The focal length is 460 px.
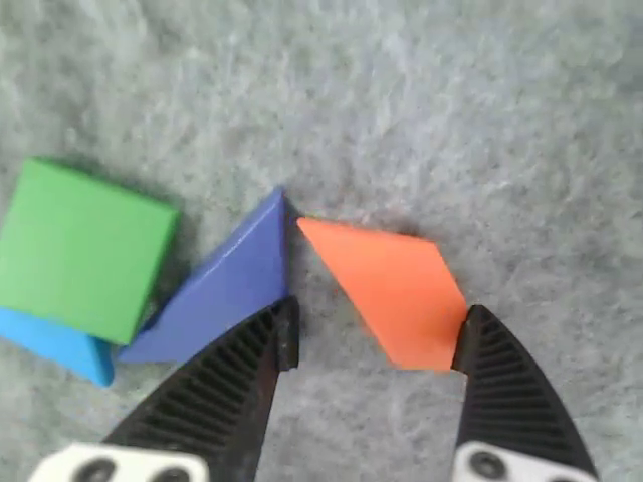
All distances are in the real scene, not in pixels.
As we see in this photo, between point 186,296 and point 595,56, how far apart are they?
115 millimetres

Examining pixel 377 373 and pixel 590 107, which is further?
pixel 377 373

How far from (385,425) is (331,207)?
8.0cm

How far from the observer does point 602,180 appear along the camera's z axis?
0.380ft

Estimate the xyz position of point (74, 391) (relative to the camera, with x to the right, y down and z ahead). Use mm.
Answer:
(-75, 48, 142)

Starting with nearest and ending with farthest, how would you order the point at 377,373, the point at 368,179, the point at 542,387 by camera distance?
the point at 542,387, the point at 368,179, the point at 377,373

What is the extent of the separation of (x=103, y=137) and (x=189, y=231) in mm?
30

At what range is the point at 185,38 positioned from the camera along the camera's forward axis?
0.318 feet

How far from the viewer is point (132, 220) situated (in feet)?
0.372

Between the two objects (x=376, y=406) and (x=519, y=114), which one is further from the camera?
(x=376, y=406)

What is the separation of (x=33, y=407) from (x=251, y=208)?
99 mm

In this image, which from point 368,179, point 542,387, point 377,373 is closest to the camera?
point 542,387

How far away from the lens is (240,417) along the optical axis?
86mm

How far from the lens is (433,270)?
116 mm

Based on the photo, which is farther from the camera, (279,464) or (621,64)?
(279,464)

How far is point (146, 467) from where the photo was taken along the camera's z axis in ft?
0.238

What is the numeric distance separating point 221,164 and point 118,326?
5.5cm

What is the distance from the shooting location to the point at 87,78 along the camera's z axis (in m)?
0.100

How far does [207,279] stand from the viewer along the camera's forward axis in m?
0.123

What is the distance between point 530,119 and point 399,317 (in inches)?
2.31

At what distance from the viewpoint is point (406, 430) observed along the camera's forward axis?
15.2 centimetres

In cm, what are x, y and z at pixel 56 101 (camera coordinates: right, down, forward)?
(-5.8, -3.0, 10.2)

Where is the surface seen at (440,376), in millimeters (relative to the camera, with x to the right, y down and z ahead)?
(39, 44, 142)
